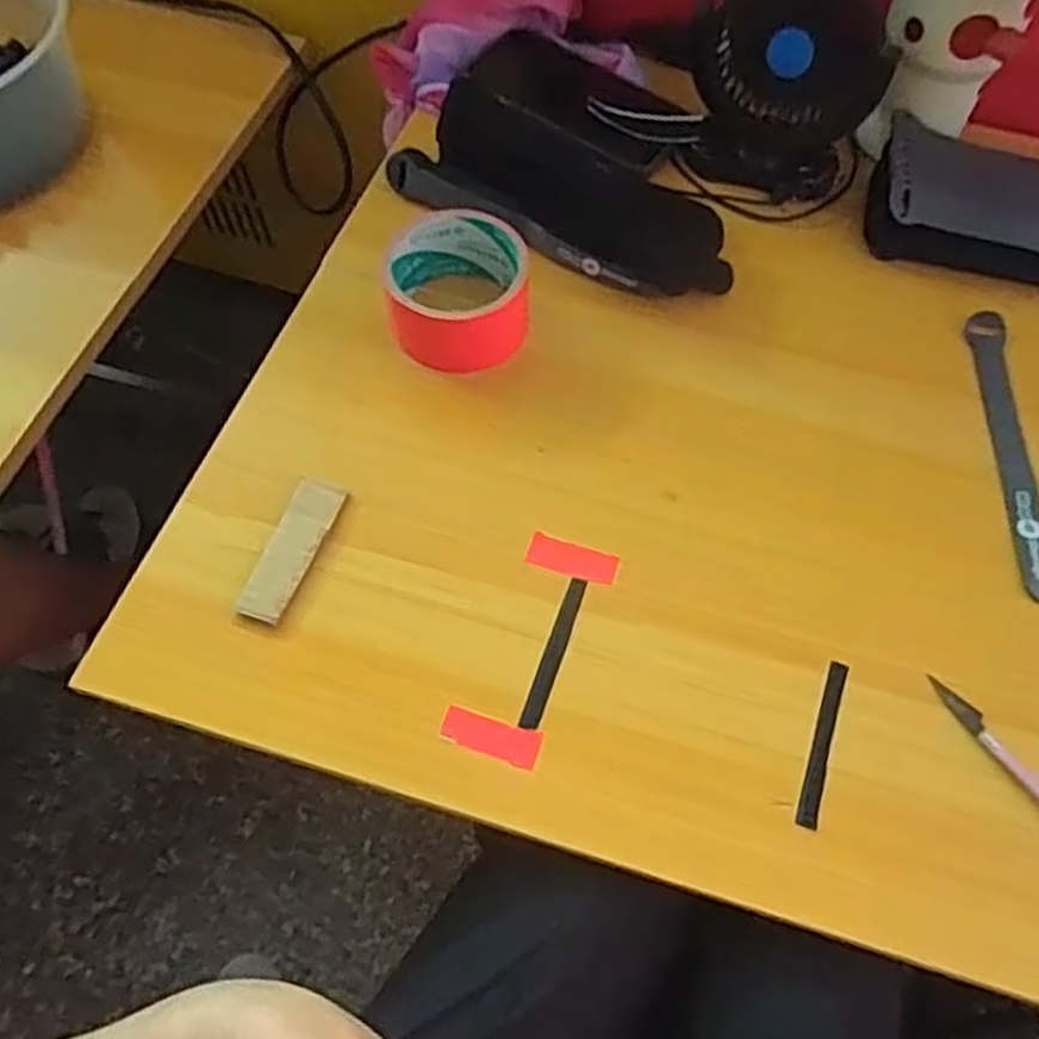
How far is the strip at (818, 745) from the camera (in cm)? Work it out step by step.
Opposite edges: (838, 662), (804, 828)
Actual size ≈ 8.3 cm
Apparent size = √((838 - 804)² + (828 - 662)²) = 169 px
Focal length ≈ 840 px
Distance from the camera = focal length · actual size / apparent size = 840 · 8.3 / 169 = 41.3 cm
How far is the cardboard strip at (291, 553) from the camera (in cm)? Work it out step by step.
Opposite edges: (327, 483), (252, 620)
Actual size ≈ 8.2 cm
Apparent size = √((327 - 252)² + (620 - 483)²) = 156 px
Distance from the camera = focal length · actual size / apparent size = 840 · 8.2 / 156 = 44.2 cm
